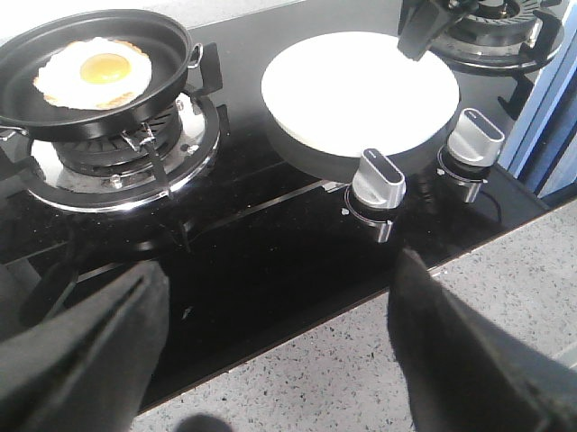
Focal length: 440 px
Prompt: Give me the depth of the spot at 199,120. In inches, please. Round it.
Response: ~16 inches.

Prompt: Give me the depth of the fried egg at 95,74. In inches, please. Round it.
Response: ~14 inches.

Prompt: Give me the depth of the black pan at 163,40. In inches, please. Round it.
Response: ~15 inches.

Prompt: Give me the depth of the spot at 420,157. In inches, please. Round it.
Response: ~15 inches.

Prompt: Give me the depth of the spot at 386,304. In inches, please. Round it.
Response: ~12 inches.

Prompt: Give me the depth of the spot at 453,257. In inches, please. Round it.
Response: ~13 inches.

